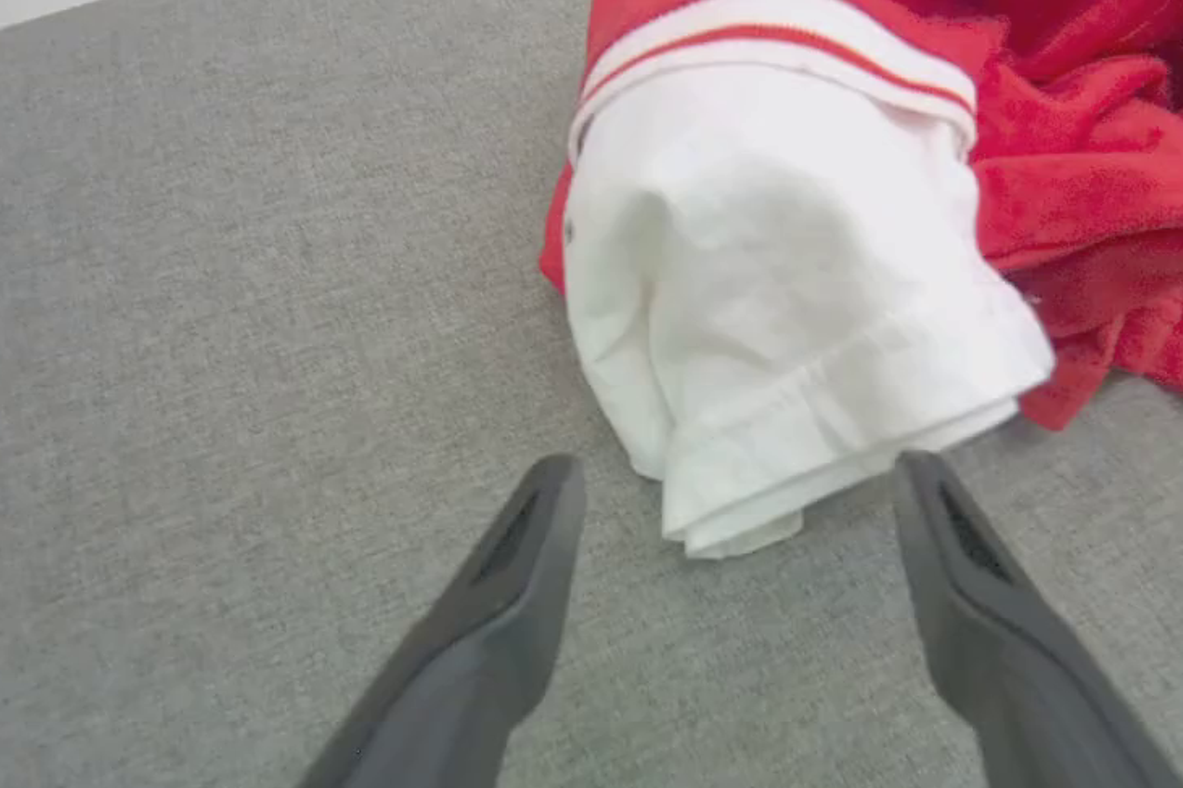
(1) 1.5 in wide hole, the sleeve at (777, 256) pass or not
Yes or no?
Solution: No.
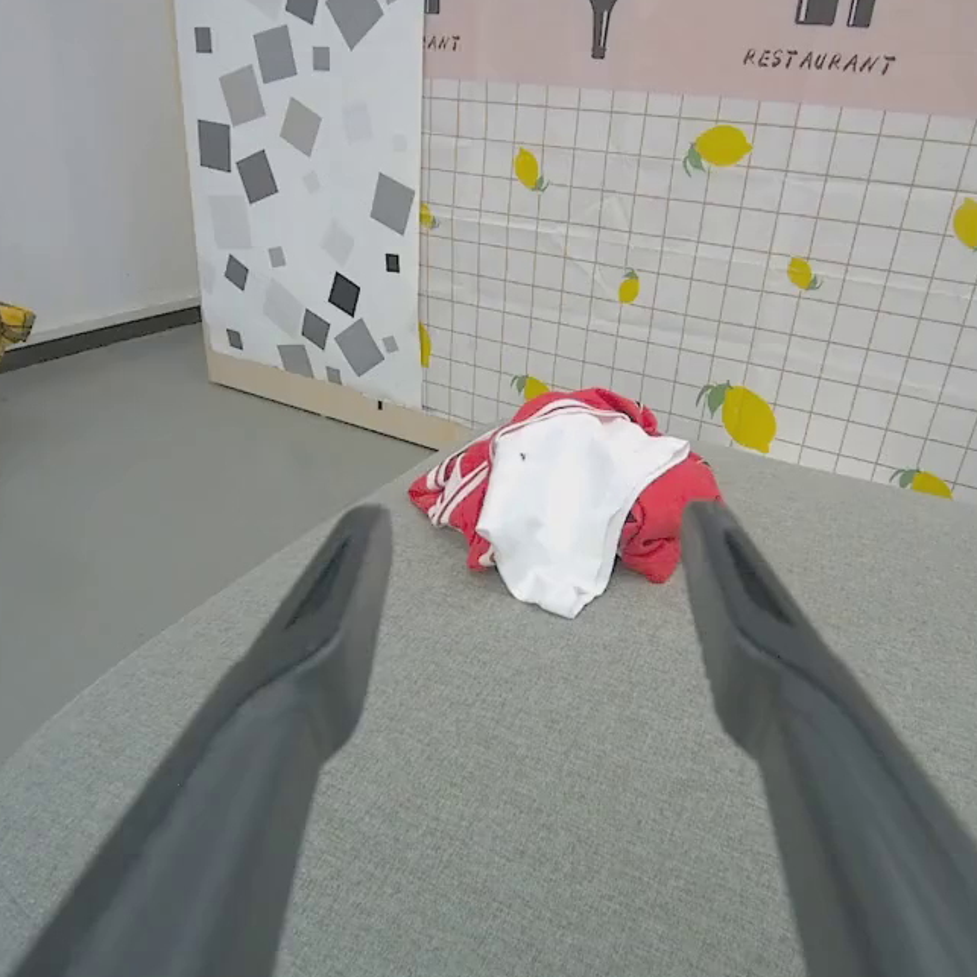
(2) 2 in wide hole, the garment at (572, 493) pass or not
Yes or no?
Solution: No.
